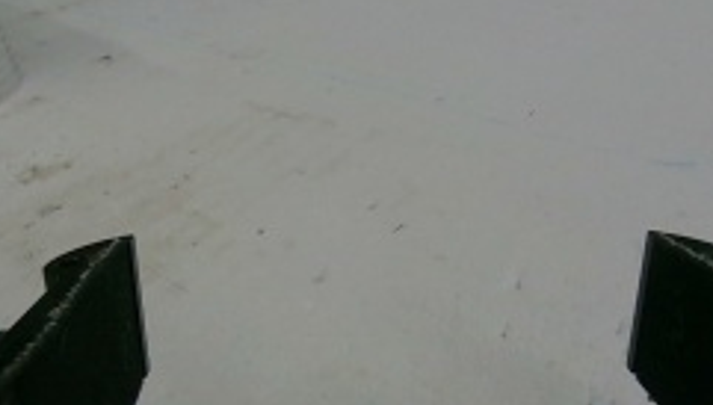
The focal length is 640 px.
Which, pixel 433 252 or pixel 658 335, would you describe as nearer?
pixel 658 335

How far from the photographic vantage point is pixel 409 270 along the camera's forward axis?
0.613ft

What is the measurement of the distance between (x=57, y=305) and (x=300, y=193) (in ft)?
0.495

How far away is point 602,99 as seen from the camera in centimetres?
26.3

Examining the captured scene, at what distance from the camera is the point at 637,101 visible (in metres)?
0.259

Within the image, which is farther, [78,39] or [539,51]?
[78,39]

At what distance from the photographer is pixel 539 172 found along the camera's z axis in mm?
223

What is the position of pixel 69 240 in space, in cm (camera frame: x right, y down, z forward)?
(-9.6, 1.3, 20.9)

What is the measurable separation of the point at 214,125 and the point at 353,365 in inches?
5.68

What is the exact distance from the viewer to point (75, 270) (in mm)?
83

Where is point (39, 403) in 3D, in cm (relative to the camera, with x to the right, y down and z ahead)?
(-3.4, 2.1, 6.5)

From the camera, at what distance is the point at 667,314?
9.3cm

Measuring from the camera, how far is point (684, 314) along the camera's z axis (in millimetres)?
89

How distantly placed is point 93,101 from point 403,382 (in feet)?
0.717

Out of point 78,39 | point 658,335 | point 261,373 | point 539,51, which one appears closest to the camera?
point 658,335

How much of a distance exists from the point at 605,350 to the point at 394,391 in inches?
2.07

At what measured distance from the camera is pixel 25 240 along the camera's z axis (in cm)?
21.2

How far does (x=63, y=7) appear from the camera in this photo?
0.424 m

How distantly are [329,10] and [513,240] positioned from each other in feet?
0.729

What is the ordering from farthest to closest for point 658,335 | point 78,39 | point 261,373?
point 78,39
point 261,373
point 658,335

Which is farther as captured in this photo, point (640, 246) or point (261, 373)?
point (640, 246)

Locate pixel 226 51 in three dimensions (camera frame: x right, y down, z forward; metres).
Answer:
(-0.068, -0.078, 0.335)

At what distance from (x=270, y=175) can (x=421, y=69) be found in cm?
10.1
